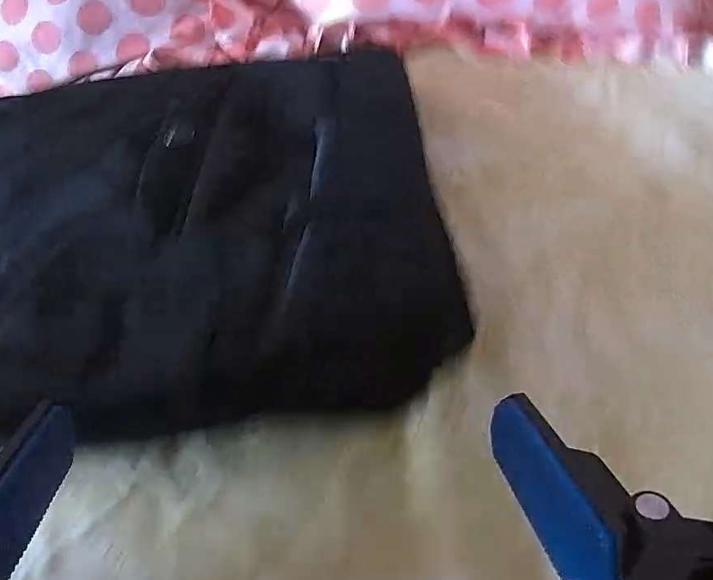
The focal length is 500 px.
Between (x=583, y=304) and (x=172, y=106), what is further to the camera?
(x=172, y=106)

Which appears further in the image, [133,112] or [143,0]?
[143,0]

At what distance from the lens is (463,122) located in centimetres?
26.6

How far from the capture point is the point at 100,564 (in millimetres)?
126

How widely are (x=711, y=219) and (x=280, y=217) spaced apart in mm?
209

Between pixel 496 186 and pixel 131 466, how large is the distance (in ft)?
0.632

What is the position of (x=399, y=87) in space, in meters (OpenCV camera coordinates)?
(0.022, -0.093, 0.221)

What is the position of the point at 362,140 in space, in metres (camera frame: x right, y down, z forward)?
(0.003, -0.060, 0.200)

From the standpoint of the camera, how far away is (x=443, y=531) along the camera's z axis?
13.2 cm

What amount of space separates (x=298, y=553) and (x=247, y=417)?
0.148 ft

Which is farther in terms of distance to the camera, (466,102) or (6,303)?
(466,102)

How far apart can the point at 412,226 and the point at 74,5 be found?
31.9 centimetres

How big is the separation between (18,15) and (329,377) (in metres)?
0.371

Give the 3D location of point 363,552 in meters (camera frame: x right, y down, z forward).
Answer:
(0.004, 0.074, 0.130)

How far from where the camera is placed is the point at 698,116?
26.8 centimetres

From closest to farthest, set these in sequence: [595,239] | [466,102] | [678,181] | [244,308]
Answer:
[244,308]
[595,239]
[678,181]
[466,102]

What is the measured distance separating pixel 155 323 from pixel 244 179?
0.071 metres

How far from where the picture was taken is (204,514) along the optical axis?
13.8 centimetres

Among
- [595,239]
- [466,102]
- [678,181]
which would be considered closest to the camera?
[595,239]

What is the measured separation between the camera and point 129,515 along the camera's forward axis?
13.7 cm

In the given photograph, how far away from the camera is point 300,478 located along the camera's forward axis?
0.479 feet

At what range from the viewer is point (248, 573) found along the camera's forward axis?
0.126m

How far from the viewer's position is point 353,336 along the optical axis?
0.480ft
